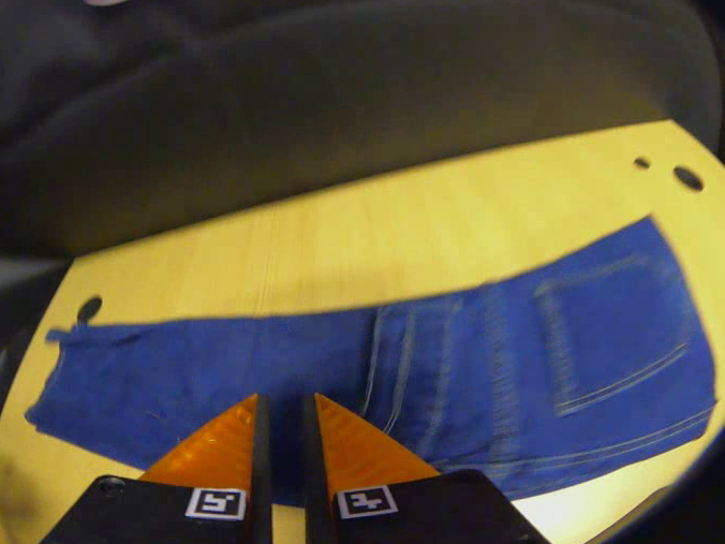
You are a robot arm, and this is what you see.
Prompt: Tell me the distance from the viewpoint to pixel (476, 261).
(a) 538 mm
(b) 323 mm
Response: b

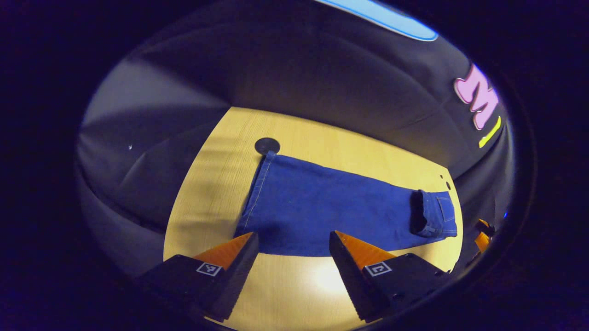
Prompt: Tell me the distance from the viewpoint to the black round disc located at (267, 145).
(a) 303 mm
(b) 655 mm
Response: a

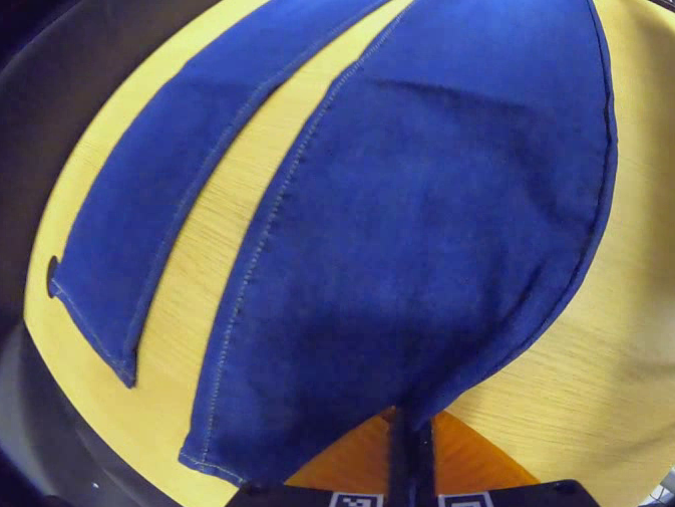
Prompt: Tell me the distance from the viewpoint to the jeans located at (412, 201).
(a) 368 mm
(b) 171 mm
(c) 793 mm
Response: b

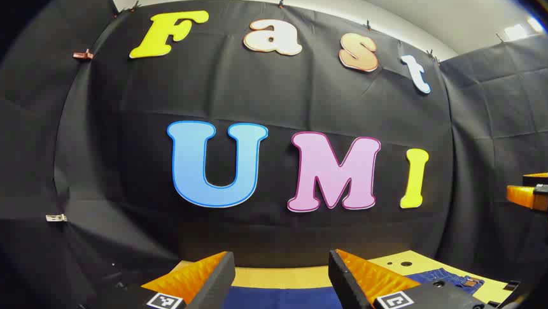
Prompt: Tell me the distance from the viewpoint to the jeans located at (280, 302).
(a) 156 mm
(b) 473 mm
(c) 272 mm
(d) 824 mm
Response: b

